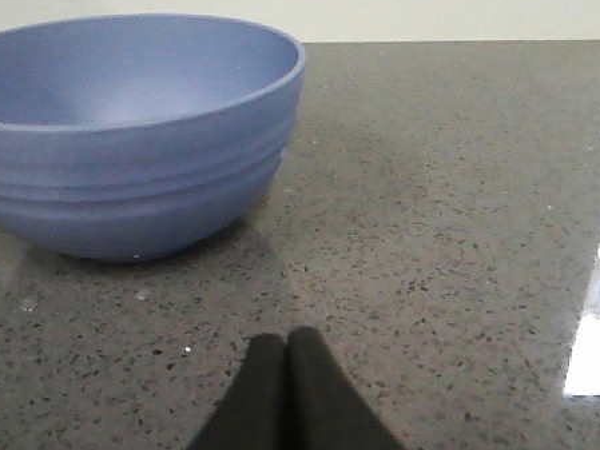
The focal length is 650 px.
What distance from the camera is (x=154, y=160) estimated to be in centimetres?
20.3

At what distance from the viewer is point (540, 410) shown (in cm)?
19.6

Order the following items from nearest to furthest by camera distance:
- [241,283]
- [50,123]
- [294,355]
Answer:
[294,355] < [241,283] < [50,123]

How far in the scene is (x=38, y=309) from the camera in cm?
23.7

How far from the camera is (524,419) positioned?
0.193 m

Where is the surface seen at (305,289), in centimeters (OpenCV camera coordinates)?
(0.2, 2.4, 24.7)

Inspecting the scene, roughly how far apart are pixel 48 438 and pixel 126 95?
192 mm

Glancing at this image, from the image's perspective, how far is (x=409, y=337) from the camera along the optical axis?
8.78 inches

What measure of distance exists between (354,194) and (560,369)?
131 millimetres

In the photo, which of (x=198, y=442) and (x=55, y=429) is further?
(x=55, y=429)

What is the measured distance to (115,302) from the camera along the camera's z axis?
240 mm

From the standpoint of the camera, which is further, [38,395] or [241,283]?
[241,283]

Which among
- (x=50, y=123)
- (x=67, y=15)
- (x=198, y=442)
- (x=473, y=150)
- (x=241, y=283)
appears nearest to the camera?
(x=198, y=442)

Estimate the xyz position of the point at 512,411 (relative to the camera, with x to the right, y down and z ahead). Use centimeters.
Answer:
(6.2, 5.4, 19.5)

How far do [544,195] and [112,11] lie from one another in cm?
40.3

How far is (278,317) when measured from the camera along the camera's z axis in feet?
0.762

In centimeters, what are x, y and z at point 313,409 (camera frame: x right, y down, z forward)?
(0.2, 2.4, 8.7)

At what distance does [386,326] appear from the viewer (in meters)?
0.228

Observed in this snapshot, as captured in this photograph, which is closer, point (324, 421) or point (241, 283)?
point (324, 421)

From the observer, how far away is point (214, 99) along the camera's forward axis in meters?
0.325

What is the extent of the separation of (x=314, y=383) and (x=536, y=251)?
200 mm

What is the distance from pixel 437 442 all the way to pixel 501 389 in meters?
0.031

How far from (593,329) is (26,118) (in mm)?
255
